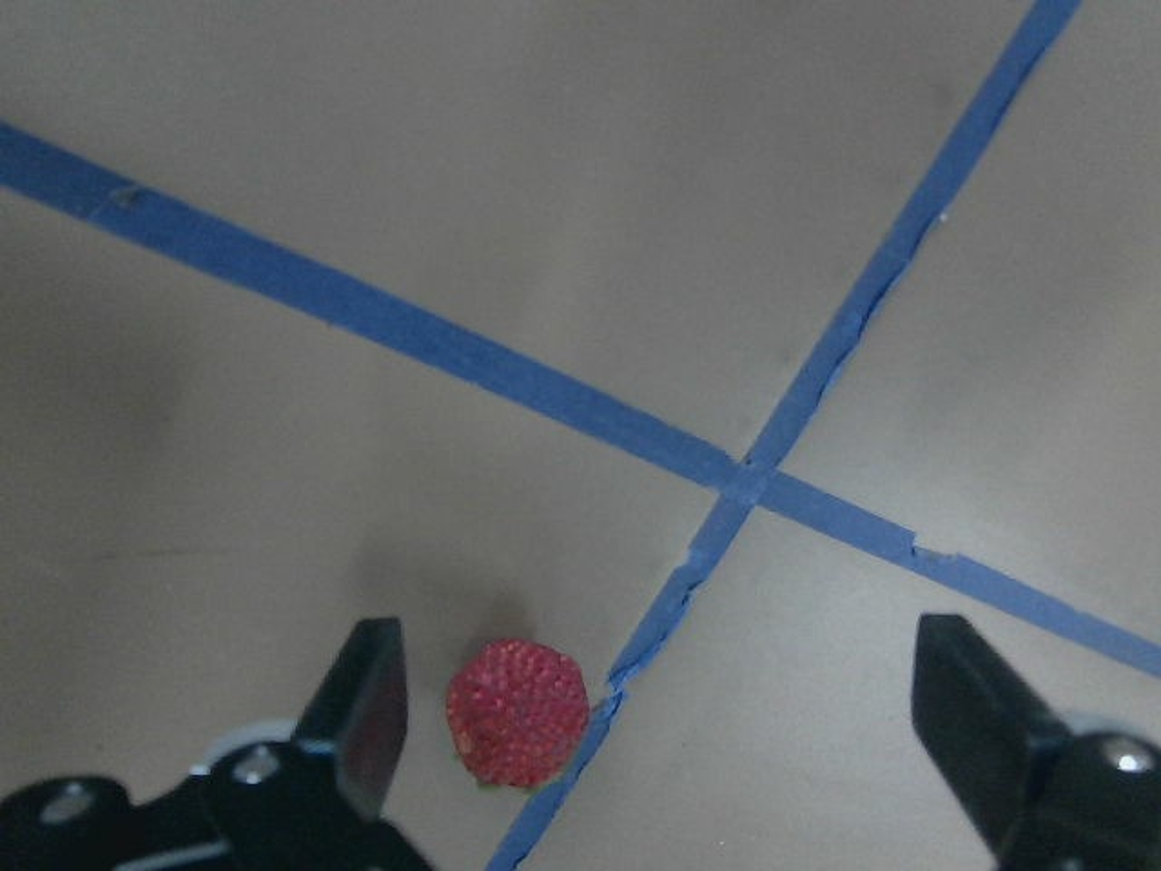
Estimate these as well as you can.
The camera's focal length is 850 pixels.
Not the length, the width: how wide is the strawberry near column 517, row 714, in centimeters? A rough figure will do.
3 centimeters
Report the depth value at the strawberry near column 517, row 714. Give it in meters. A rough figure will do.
0.17 meters
